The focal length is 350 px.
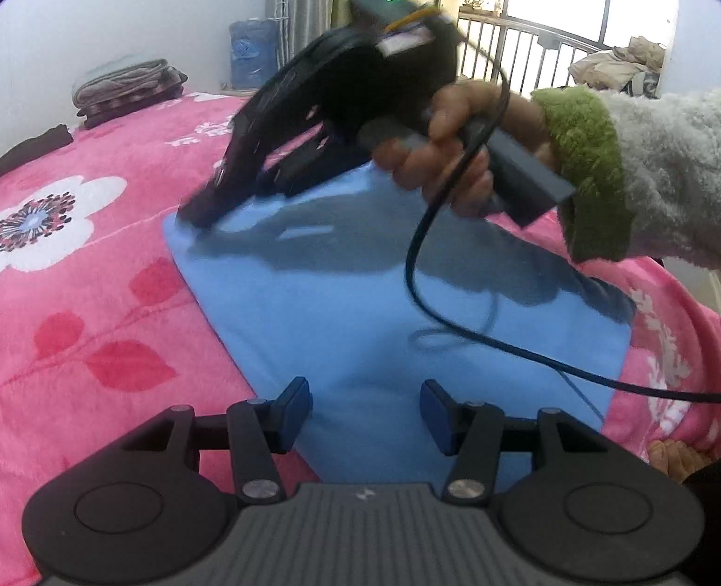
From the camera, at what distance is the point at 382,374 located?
164mm

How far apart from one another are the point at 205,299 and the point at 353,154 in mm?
124

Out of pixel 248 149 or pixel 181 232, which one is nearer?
pixel 248 149

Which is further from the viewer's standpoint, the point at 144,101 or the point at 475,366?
the point at 144,101

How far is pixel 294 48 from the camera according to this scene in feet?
4.629

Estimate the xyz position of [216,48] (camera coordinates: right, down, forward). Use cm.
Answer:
(-72.2, -123.8, 132.3)

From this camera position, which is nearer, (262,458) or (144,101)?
(262,458)

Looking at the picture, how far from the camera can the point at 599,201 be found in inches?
6.88

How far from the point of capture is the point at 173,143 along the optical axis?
1.339 feet

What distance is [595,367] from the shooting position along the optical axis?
176 millimetres

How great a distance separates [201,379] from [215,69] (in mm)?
1838

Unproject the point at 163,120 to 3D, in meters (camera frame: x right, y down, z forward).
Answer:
(-0.359, -0.319, 0.507)

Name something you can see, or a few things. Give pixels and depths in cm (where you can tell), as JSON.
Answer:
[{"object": "black cable", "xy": [410, 268]}, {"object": "dark garment", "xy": [30, 150]}, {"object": "pink flowered blanket", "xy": [105, 290], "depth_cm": 19.8}, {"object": "folded blue cloth", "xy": [361, 304], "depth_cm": 19.3}]

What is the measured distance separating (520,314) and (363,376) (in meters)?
0.109

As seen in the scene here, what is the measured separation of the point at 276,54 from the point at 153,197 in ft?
5.318

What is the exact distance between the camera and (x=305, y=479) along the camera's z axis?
13.0cm

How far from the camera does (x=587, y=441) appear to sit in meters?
0.069

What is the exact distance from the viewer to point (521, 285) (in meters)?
0.219
